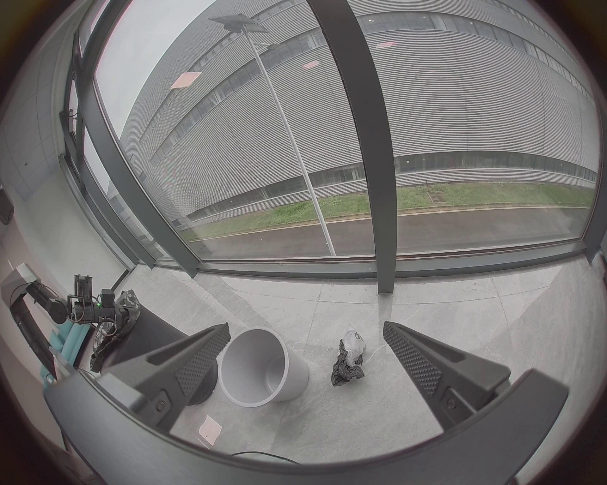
Is distance camera to the spot at pixel (175, 224) smaller than 28 inches?
Answer: no
The spot at pixel (197, 281): more than 20 inches from the lens or not?
Answer: yes
Could you estimate how far the spot at pixel (385, 359) is from the camera?
Answer: ~17.6 inches
